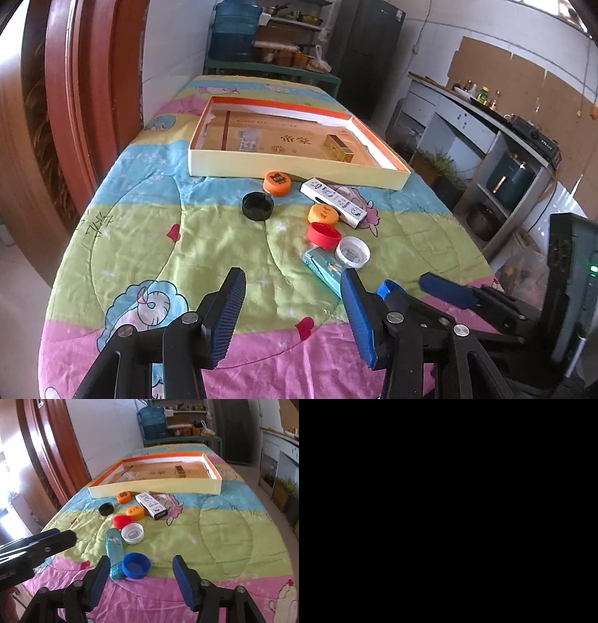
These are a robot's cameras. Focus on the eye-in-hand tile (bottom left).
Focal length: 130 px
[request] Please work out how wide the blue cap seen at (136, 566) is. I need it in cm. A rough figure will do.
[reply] 3 cm
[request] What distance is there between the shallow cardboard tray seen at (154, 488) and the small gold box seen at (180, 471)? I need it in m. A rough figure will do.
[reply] 0.09 m
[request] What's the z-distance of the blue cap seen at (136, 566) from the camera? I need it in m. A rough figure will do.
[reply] 0.14 m
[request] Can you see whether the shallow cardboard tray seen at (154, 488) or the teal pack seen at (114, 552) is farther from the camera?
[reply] the shallow cardboard tray
